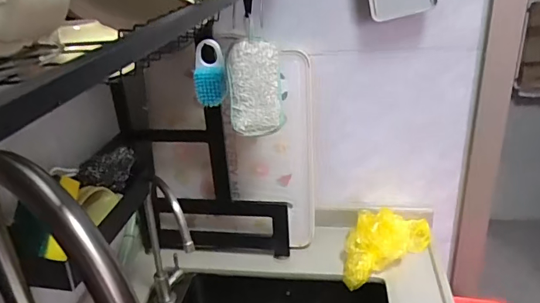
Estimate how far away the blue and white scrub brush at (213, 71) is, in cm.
67.4
